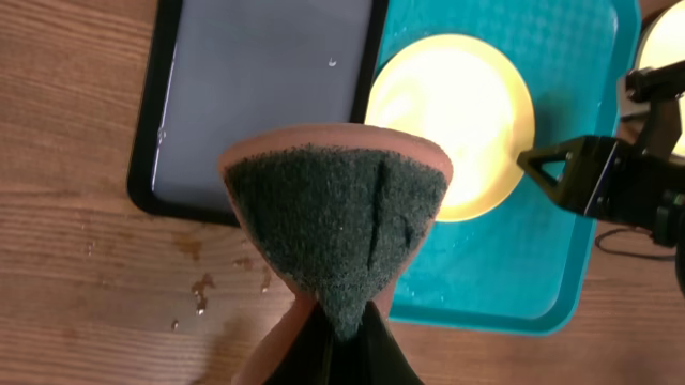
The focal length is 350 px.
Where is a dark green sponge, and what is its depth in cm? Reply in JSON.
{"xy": [336, 204], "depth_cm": 7.8}
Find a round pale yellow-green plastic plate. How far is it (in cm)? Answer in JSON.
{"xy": [451, 96], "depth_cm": 36.4}
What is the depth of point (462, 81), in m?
0.365
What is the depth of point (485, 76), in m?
0.370
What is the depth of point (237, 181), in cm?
8.2
